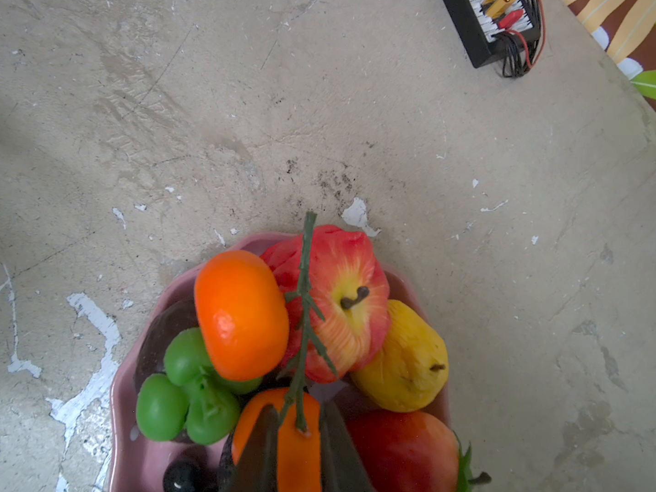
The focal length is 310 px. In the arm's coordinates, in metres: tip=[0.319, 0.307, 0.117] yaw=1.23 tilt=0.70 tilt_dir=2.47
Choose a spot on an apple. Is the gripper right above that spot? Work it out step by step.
Apple: pixel (351, 307)
Spot straight below the gripper: (285, 409)
Gap right in the picture ≈ 0.031 m
Gap up in the picture ≈ 0.033 m
Picture right, in the arm's axes = (cos(yaw), sin(yaw)) = (cos(1.23), sin(1.23)) = (0.334, 0.942)
Picture up, in the arm's axes = (-sin(yaw), cos(yaw)) = (-0.942, 0.334)
Move = gap right × picture right + gap up × picture up = 0.031 × (0.334, 0.942) + 0.033 × (-0.942, 0.334) = (-0.021, 0.040) m
Target = tip + move = (0.319, 0.307) + (-0.021, 0.040) = (0.298, 0.347) m
Length of the move = √((-0.021)² + 0.040²) = 0.045 m
Lined up (within 0.02 m)? 0.045 ≥ 0.02, so no
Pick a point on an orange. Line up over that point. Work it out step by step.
Orange: pixel (297, 463)
Spot straight below the gripper: (285, 409)
Gap right in the picture ≈ 0.003 m
Gap up in the picture ≈ -0.016 m
Picture right, in the arm's axes = (cos(yaw), sin(yaw)) = (cos(1.23), sin(1.23)) = (0.334, 0.942)
Picture up, in the arm's axes = (-sin(yaw), cos(yaw)) = (-0.942, 0.334)
Move = gap right × picture right + gap up × picture up = 0.003 × (0.334, 0.942) + (-0.016) × (-0.942, 0.334) = (0.016, -0.003) m
Target = tip + move = (0.319, 0.307) + (0.016, -0.003) = (0.335, 0.304) m
Length of the move = √(0.016² + (-0.003)²) = 0.016 m
Lined up to begin with (within 0.02 m)? 0.016 < 0.02, so yes
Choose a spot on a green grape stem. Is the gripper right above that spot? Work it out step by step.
Green grape stem: pixel (308, 305)
Spot straight below the gripper: (285, 409)
Gap right in the picture ≈ 0.009 m
Gap up in the picture ≈ 0.034 m
Picture right, in the arm's axes = (cos(yaw), sin(yaw)) = (cos(1.23), sin(1.23)) = (0.334, 0.942)
Picture up, in the arm's axes = (-sin(yaw), cos(yaw)) = (-0.942, 0.334)
Move = gap right × picture right + gap up × picture up = 0.009 × (0.334, 0.942) + 0.034 × (-0.942, 0.334) = (-0.029, 0.020) m
Target = tip + move = (0.319, 0.307) + (-0.029, 0.020) = (0.290, 0.327) m
Length of the move = √((-0.029)² + 0.020²) = 0.035 m
Lined up (within 0.02 m)? 0.035 ≥ 0.02, so no
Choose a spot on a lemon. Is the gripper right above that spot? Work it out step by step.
Lemon: pixel (404, 359)
Spot straight below the gripper: (285, 409)
Gap right in the picture ≈ 0.066 m
Gap up in the picture ≈ 0.011 m
Picture right, in the arm's axes = (cos(yaw), sin(yaw)) = (cos(1.23), sin(1.23)) = (0.334, 0.942)
Picture up, in the arm's axes = (-sin(yaw), cos(yaw)) = (-0.942, 0.334)
Move = gap right × picture right + gap up × picture up = 0.066 × (0.334, 0.942) + 0.011 × (-0.942, 0.334) = (0.012, 0.066) m
Target = tip + move = (0.319, 0.307) + (0.012, 0.066) = (0.331, 0.373) m
Length of the move = √(0.012² + 0.066²) = 0.067 m
Lined up (within 0.02 m)? 0.067 ≥ 0.02, so no
